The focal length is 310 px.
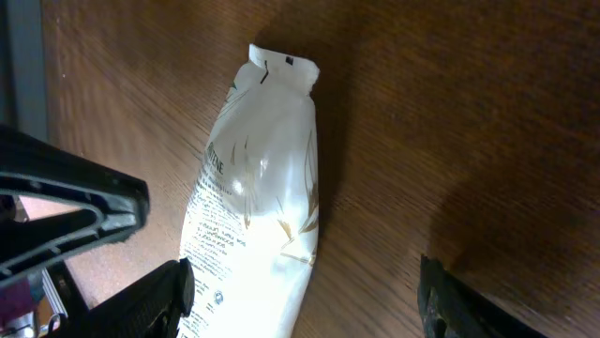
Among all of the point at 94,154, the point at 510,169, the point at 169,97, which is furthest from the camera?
the point at 94,154

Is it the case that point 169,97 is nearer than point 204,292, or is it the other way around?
point 204,292

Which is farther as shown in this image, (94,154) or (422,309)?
(94,154)

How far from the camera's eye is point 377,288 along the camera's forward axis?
0.381 ft

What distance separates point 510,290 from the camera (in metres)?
0.088

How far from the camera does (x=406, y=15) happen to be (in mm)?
95

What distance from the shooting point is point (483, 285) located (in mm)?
93

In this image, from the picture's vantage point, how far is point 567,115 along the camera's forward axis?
0.246 feet

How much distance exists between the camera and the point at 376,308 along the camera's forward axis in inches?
4.62

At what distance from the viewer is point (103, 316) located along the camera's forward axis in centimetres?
6.1

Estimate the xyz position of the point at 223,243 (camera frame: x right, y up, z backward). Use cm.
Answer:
(-2.7, -2.8, -11.1)

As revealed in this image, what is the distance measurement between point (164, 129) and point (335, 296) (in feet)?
0.474

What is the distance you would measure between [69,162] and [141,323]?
67mm

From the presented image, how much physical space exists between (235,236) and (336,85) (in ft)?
0.216

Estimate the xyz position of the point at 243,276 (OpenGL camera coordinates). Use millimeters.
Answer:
(-20, -40, -112)

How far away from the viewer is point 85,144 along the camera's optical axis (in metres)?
0.290

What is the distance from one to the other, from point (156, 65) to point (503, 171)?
0.191 metres

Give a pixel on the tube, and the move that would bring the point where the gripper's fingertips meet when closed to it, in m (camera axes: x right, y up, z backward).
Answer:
(258,188), offset (-0.012, 0.028, -0.003)
